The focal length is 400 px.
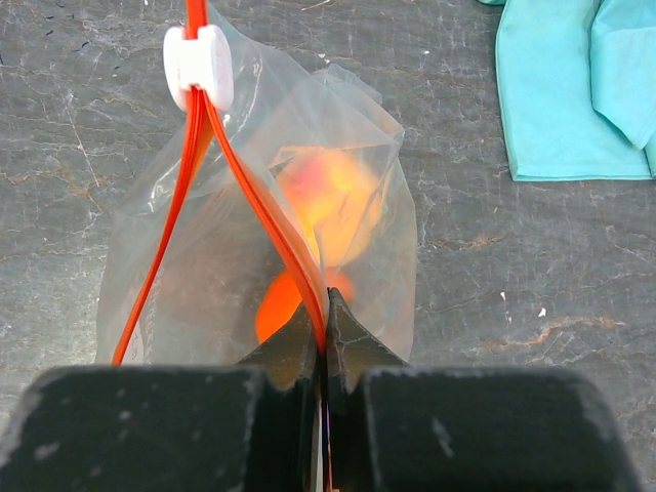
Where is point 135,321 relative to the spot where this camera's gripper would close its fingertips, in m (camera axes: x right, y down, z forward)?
(-0.152, 0.043, 0.169)

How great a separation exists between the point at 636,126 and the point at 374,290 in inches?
13.62

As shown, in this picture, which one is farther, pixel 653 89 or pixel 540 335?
pixel 653 89

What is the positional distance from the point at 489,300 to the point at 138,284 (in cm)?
31.8

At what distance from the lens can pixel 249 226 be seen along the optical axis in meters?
0.347

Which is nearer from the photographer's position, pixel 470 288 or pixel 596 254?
pixel 470 288

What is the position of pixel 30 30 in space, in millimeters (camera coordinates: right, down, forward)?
(-247, -180, 329)

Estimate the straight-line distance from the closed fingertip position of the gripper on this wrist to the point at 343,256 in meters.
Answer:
0.208

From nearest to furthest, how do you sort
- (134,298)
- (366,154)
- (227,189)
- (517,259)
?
(134,298)
(227,189)
(366,154)
(517,259)

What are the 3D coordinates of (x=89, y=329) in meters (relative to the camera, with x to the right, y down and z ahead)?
(-0.187, 0.065, 0.312)

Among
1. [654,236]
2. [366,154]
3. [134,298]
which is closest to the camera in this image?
[134,298]

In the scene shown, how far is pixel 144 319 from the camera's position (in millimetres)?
321

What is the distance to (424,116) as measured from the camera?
397 millimetres

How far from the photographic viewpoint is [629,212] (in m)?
0.437

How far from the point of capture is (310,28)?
0.382 m

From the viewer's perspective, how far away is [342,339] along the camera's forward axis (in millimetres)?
94

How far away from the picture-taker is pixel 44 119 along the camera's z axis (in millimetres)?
323

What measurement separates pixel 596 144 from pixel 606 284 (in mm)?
152

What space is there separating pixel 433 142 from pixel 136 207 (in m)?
0.279

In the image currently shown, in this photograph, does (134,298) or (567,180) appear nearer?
(134,298)

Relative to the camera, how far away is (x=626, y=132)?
428mm

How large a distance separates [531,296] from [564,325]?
4.7cm

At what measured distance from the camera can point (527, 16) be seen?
0.416 m

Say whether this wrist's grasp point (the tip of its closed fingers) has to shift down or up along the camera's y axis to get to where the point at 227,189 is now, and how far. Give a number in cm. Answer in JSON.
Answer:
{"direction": "up", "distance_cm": 6.7}

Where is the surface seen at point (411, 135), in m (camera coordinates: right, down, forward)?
(0.082, -0.109, 0.391)

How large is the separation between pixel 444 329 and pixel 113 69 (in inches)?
14.71

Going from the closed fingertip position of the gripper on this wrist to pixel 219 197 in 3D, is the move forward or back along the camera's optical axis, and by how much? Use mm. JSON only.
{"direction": "forward", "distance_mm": 194}
